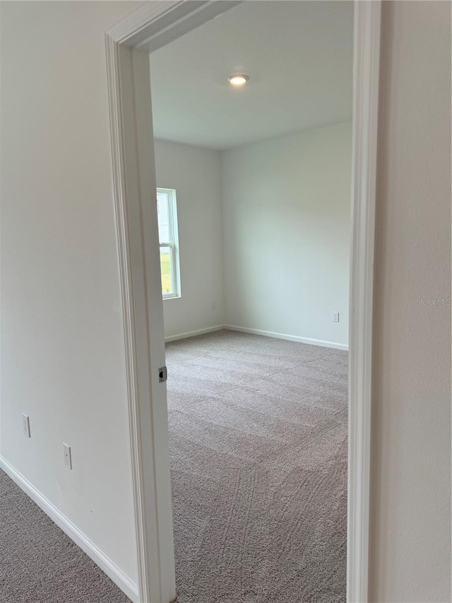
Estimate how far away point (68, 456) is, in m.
1.88
